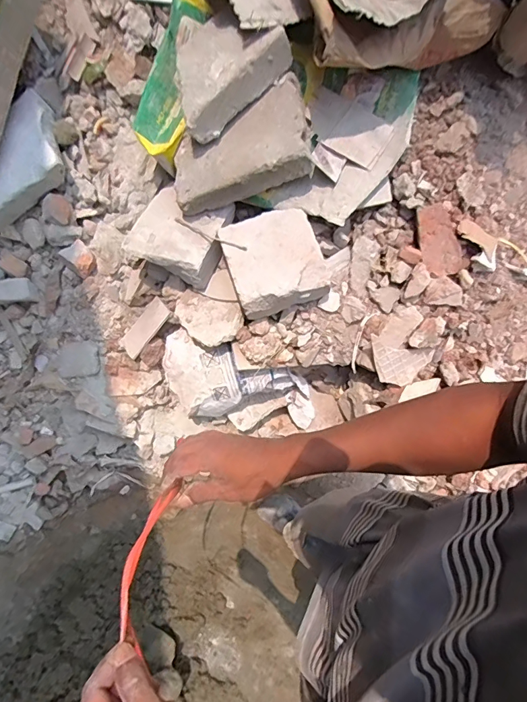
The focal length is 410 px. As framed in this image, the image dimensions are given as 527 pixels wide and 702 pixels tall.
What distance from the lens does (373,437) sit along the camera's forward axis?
0.418 meters

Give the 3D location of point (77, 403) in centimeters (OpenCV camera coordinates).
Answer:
(-49.1, 13.8, 108.4)

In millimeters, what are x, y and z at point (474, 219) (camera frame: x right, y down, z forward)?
(457, -284, 890)

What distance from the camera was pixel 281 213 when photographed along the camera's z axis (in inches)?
34.50

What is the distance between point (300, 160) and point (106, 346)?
67.8 centimetres

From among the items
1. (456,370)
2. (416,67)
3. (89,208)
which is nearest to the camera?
(416,67)

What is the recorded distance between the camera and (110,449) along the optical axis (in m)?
1.168

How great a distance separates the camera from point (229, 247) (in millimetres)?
879

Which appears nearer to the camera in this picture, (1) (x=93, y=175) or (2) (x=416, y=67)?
(2) (x=416, y=67)

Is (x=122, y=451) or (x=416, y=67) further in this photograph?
(x=122, y=451)

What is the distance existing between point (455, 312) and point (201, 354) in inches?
23.87

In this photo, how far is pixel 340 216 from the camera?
0.857 meters

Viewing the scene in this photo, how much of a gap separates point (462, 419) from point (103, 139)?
3.540 ft

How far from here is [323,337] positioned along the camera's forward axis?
3.218 ft

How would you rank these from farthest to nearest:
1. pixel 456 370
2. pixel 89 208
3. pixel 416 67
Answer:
pixel 89 208, pixel 456 370, pixel 416 67

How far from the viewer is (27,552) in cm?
115.5

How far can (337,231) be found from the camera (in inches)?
36.40

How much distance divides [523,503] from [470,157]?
828mm

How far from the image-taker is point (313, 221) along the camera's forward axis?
3.109 ft

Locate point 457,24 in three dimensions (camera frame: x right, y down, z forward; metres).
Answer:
(0.337, -0.566, 0.713)

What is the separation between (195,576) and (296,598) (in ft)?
0.984

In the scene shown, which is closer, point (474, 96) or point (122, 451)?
point (474, 96)

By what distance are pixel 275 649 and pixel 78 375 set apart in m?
0.941
